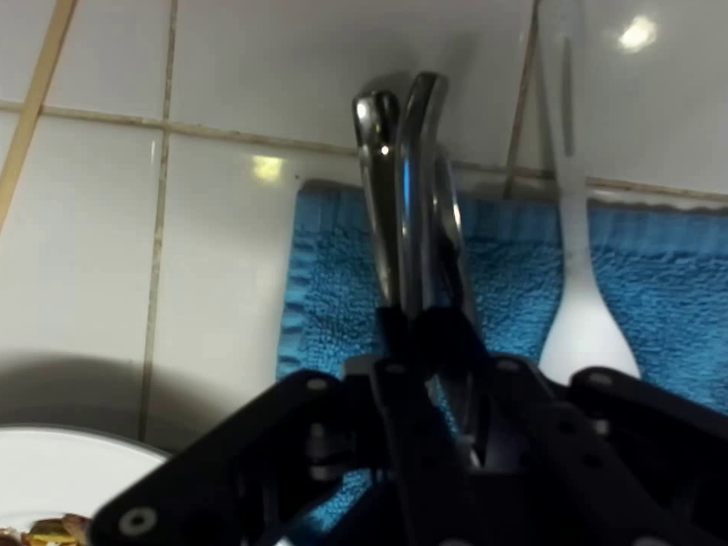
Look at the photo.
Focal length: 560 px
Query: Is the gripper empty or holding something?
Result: Holding shiny metal objects
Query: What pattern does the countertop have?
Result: Square tiles with grout lines
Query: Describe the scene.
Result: A black gripper holds shiny metal objects, which look like utensil handles, above a blue cloth on a white tiled surface. A white plastic utensil lies on the right, partly on the cloth. At the lower left is part of a white dish with some food in it, and a thin wooden stick is at the upper left.
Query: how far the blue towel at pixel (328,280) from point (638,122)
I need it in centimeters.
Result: 11
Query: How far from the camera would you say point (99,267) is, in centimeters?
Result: 18
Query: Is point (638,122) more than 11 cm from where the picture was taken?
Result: yes
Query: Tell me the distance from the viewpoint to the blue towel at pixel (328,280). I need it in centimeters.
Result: 18
